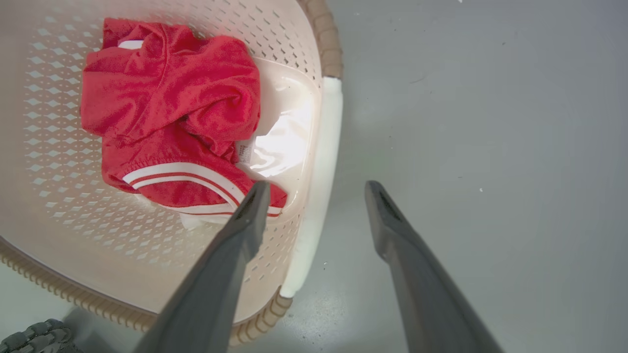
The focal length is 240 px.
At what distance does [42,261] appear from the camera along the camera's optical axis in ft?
0.61

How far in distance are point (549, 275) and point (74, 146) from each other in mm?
557

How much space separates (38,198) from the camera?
23.6cm

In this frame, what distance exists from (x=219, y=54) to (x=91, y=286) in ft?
0.75

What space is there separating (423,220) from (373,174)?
0.255 ft

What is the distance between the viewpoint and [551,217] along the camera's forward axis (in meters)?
0.25

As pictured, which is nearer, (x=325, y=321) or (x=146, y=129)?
(x=146, y=129)

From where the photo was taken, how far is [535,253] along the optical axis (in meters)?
0.26

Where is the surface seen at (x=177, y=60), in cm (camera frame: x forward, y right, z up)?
(22.8, -12.7, 10.8)

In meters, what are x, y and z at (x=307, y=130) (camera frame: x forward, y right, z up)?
(0.280, -0.005, 0.050)

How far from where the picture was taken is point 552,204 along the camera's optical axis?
0.825 ft

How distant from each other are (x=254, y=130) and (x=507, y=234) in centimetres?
30.8

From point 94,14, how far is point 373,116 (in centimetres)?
30.9

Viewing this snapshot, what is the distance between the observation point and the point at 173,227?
0.892 feet

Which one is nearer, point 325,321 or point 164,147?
point 164,147

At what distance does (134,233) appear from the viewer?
0.25 m

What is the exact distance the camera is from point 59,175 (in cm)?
25.8

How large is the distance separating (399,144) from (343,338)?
0.832 ft

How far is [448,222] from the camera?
10.74 inches

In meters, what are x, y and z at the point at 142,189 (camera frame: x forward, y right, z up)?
(0.243, -0.170, -0.016)
